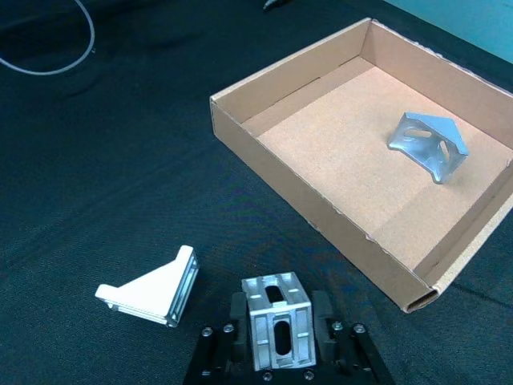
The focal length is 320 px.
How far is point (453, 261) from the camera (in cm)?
17.8
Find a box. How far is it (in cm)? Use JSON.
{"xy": [310, 122], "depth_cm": 28.6}
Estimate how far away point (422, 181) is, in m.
0.254
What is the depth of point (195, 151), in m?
0.263
